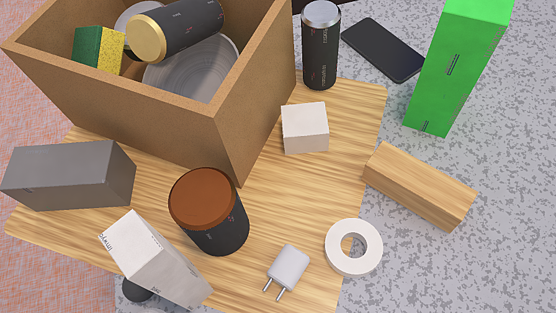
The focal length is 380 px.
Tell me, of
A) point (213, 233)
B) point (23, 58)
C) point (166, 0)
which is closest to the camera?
point (213, 233)

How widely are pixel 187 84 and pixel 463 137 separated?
1.324 feet

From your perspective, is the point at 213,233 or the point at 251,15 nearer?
the point at 213,233

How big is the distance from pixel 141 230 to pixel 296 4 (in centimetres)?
88.8

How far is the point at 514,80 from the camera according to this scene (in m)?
0.580

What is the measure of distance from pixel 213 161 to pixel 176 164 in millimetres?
100

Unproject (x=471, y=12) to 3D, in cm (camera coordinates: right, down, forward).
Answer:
(19.3, -14.3, 37.6)

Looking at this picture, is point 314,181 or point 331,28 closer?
point 331,28

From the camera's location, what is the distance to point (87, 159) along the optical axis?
47.9 centimetres

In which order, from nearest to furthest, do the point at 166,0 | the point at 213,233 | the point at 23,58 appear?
the point at 213,233, the point at 23,58, the point at 166,0

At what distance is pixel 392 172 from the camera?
0.466 m

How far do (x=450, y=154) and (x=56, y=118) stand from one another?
1.418m

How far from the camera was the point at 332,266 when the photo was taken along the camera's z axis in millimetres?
455

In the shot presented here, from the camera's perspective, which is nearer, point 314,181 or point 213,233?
point 213,233

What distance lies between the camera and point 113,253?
0.995 ft

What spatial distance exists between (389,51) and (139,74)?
0.420 metres

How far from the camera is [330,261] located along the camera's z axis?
1.475 ft

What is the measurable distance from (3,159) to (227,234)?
1.322m

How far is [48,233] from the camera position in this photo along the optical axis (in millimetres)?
515

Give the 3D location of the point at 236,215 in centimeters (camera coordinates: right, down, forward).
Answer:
(-4.6, 6.6, 41.7)

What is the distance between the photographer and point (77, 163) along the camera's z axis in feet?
1.567

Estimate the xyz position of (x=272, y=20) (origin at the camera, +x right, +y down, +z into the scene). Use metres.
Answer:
(-0.007, -0.158, 0.440)

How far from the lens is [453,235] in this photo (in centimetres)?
47.1
